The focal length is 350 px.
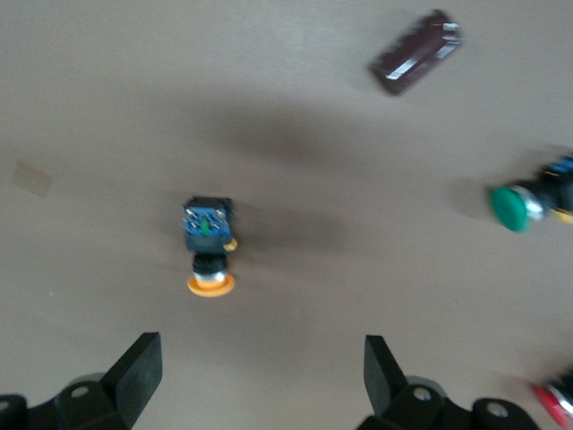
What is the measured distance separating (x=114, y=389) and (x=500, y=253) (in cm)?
31.2

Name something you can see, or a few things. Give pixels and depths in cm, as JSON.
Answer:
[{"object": "red cap", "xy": [555, 403], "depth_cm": 33.8}, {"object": "button", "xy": [209, 246], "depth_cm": 28.0}]

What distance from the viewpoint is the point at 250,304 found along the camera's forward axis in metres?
0.332

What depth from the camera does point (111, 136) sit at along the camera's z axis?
277 mm

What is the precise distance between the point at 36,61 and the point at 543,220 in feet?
1.397

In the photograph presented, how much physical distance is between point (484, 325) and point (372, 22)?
29.0 centimetres

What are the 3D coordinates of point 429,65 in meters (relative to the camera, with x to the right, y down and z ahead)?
(0.096, -0.103, 0.235)

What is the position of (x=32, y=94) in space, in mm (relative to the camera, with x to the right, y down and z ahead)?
(-199, -95, 267)

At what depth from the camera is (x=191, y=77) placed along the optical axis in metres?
0.259

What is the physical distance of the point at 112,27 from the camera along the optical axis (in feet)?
0.814

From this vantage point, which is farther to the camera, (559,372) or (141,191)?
(559,372)

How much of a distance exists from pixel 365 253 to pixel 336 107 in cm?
12.9

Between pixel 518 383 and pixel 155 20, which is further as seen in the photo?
pixel 518 383

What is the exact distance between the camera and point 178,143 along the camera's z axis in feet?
0.913

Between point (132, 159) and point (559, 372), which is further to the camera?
point (559, 372)

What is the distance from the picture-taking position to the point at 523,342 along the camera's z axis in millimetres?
339

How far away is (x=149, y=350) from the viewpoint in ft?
0.450

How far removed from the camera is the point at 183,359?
36.0 centimetres
